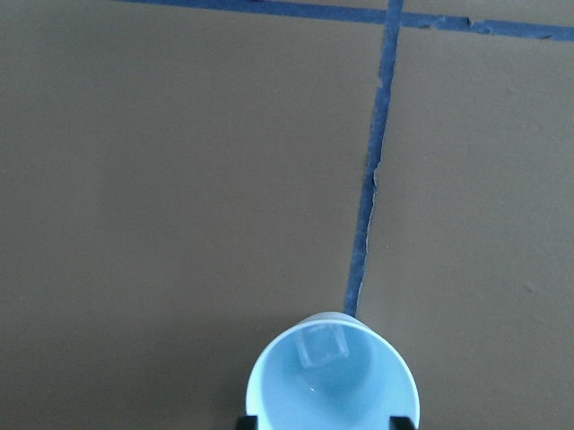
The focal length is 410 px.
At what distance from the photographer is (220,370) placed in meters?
0.275

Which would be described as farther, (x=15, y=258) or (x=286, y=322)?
(x=15, y=258)

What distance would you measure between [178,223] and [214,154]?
0.174ft

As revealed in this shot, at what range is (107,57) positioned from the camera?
295mm

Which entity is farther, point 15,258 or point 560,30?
point 15,258

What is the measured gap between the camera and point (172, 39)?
0.290 metres

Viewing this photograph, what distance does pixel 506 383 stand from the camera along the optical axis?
25.7 centimetres

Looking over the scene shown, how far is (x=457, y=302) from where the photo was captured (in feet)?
0.860

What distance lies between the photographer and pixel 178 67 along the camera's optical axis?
11.37 inches

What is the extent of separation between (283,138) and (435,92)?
4.06 inches

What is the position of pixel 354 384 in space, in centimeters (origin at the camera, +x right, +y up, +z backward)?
(4.2, -10.7, -25.8)

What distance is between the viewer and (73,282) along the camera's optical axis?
289 millimetres

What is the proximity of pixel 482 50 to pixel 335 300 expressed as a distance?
18.8 cm

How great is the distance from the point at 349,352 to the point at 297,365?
0.111ft

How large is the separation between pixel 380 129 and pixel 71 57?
0.739ft

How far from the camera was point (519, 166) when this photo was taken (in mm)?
263

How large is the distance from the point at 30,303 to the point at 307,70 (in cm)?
25.1

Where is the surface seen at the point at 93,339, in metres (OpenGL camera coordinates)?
(-0.134, -0.086, -0.285)

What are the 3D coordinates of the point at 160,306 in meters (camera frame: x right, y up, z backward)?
(-0.087, -0.063, -0.282)

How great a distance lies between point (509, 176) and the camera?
263 mm
